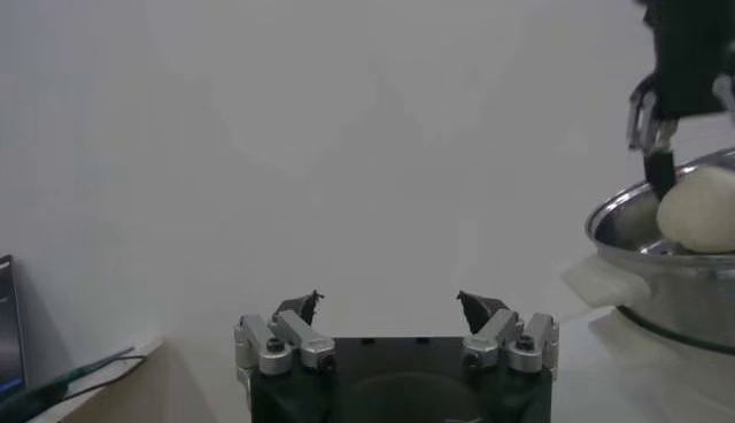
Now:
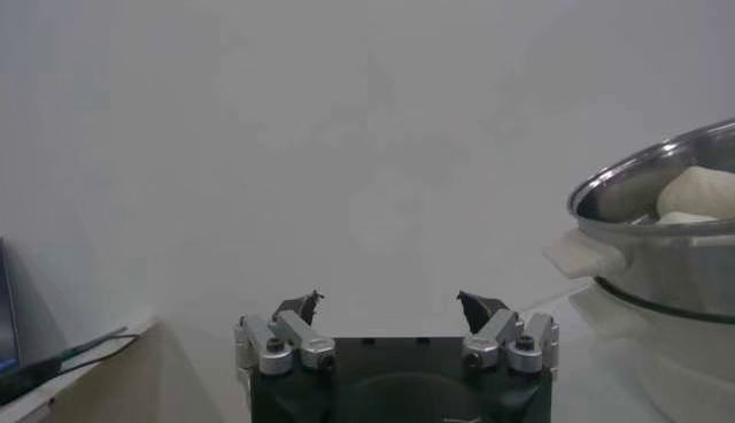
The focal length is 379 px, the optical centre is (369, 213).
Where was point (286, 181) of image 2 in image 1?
[296, 200]
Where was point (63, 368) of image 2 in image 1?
[70, 392]
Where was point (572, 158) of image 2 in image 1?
[584, 177]
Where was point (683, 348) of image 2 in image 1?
[714, 383]
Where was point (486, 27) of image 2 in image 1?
[496, 48]
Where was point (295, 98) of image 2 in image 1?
[306, 118]
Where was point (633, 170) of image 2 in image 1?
[650, 194]
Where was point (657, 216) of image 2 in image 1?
[680, 244]
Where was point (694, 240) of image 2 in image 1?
[721, 273]
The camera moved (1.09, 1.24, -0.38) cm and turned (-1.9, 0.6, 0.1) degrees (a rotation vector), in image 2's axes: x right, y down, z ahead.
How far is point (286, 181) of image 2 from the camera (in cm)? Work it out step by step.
Same point in image 1: (296, 200)
Lens distortion: small
Without the rotation = (296, 200) rotated by (1.9, -0.6, -0.1) degrees = (292, 187)
Parallax in x = 292 - 286 = 6 px, too small to triangulate
Depth: about 64.3 cm
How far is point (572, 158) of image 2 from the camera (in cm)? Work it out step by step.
Same point in image 1: (584, 177)
Lens distortion: small
Without the rotation = (584, 177) rotated by (1.9, -0.6, -0.1) degrees = (579, 164)
Parallax in x = 579 - 572 = 7 px, too small to triangulate
Depth: about 61.5 cm
